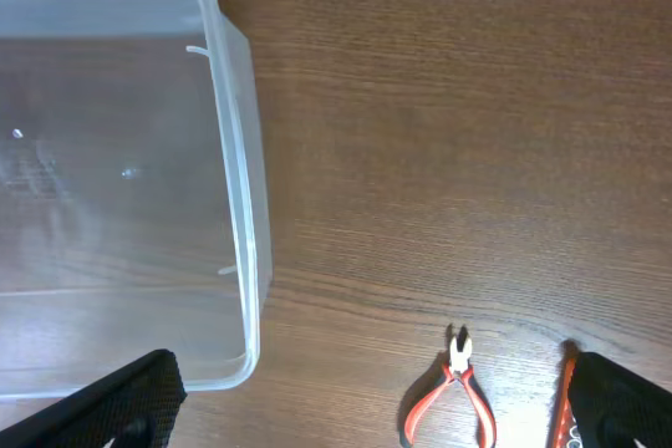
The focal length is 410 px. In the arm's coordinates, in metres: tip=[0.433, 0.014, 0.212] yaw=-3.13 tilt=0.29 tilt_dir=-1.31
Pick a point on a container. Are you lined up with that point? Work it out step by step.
Container: at (123, 265)
Where the gripper would land: (392, 225)
Error right in the image ≈ -0.227 m
Error up in the image ≈ -0.039 m
Image right, in the arm's axes = (cos(yaw), sin(yaw)) = (cos(-3.13), sin(-3.13)) = (-1.000, -0.012)
Image up, in the arm's axes = (-sin(yaw), cos(yaw)) = (0.012, -1.000)
Move = error right × image right + error up × image up = -0.227 × (-1.000, -0.012) + (-0.039) × (0.012, -1.000) = (0.227, 0.042) m
Target = tip + move = (0.433, 0.014) + (0.227, 0.042) = (0.660, 0.056) m
Length of the move = √(0.227² + 0.042²) = 0.231 m
Lined up (within 0.02 m)? 0.231 ≥ 0.02, so no
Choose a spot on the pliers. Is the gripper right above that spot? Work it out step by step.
Pliers: at (458, 371)
Where the gripper would land: (392, 225)
Error right in the image ≈ 0.055 m
Error up in the image ≈ -0.117 m
Image right, in the arm's axes = (cos(yaw), sin(yaw)) = (cos(-3.13), sin(-3.13)) = (-1.000, -0.012)
Image up, in the arm's axes = (-sin(yaw), cos(yaw)) = (0.012, -1.000)
Move = error right × image right + error up × image up = 0.055 × (-1.000, -0.012) + (-0.117) × (0.012, -1.000) = (-0.056, 0.116) m
Target = tip + move = (0.433, 0.014) + (-0.056, 0.116) = (0.377, 0.130) m
Length of the move = √((-0.056)² + 0.116²) = 0.129 m
Lined up (within 0.02 m)? 0.129 ≥ 0.02, so no
